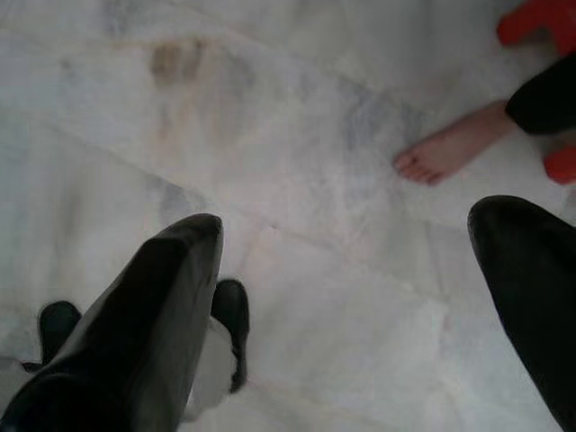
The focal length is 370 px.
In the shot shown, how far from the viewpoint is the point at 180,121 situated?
681mm

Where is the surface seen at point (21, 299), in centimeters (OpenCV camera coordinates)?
(-47.4, 15.5, 63.6)

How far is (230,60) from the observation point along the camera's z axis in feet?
2.283

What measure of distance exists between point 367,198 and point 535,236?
2.018 feet

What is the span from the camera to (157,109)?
26.85 inches

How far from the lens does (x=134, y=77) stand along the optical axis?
688 millimetres

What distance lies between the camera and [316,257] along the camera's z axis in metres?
0.667

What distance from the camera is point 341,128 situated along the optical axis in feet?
2.267

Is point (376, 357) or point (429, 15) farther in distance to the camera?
point (429, 15)

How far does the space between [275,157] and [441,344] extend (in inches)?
18.14

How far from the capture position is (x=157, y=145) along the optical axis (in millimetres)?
675

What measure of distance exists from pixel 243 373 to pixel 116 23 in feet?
2.301

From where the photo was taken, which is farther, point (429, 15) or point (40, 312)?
point (429, 15)

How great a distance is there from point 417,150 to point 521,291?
647mm

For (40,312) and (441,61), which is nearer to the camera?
(40,312)

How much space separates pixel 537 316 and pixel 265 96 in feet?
2.197

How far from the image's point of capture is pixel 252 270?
2.164 ft

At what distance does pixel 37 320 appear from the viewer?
635 mm

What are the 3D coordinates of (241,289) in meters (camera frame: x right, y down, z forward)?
(-0.086, 0.139, 0.650)

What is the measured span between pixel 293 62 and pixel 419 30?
284 millimetres

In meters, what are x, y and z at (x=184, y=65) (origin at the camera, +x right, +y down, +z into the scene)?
(-0.200, -0.280, 0.692)
